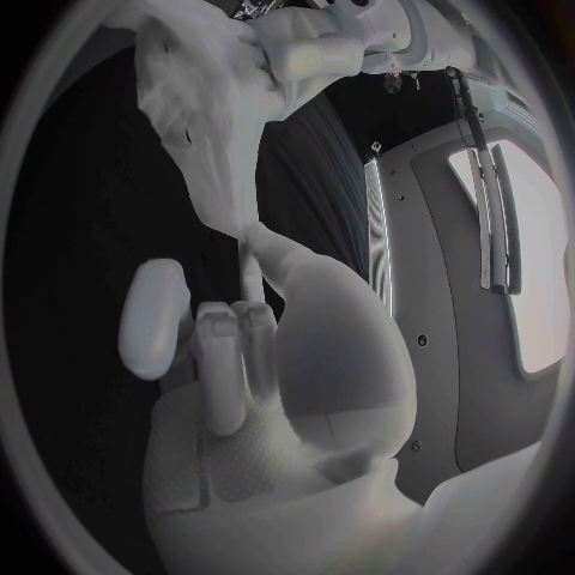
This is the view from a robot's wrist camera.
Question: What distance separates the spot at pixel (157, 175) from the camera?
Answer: ~0.36 m

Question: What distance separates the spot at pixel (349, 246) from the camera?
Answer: ~1.25 m

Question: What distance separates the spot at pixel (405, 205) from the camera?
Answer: ~1.43 m

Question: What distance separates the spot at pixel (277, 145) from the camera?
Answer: ~0.74 m

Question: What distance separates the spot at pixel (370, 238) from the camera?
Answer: ~1.69 m

